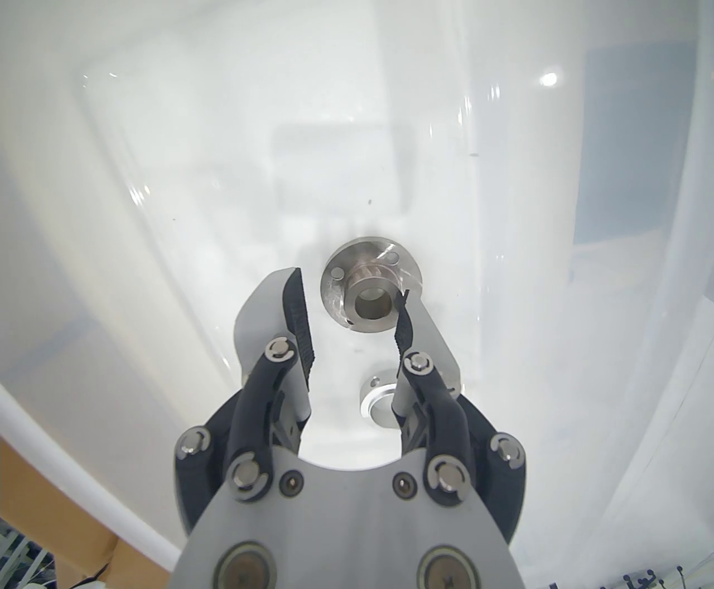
Need depth of pixel [516, 60] from the camera.
Approximately 0.107 m
What distance is there between pixel [256, 69] and the flanged metal hub seen at [367, 290]?
Approximately 0.111 m
For this photo, is pixel [256, 69] or pixel [616, 257] closer to the camera?
Pixel [256, 69]
depth of the flanged metal hub seen at [367, 290]
Approximately 0.138 m
Which one's nearer, pixel [574, 569] or pixel [560, 107]?
Pixel [560, 107]
From this vantage point, how far off is pixel [228, 129]?
Approximately 0.122 m
How far is it from pixel [227, 223] over to pixel [228, 129]?
Approximately 0.044 m
